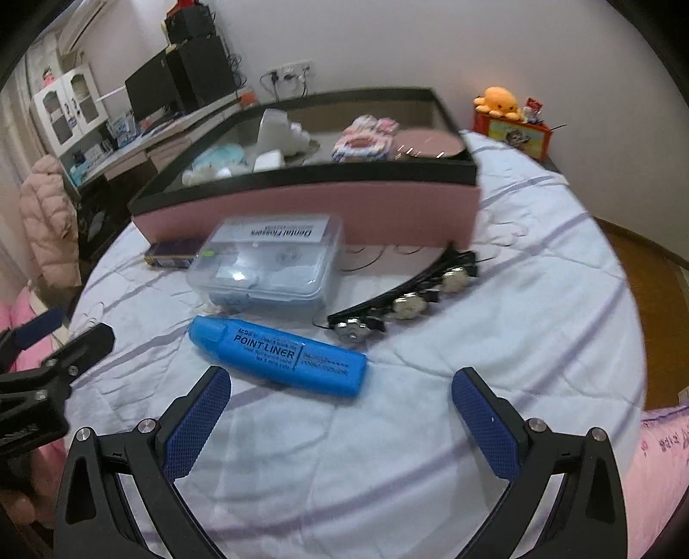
required jaw opening for the blue Point Liner marker	2.5 cm.
the blue Point Liner marker vs the orange plush nearer camera	The blue Point Liner marker.
the black jewelled hair clip observed depth	12.6 cm.
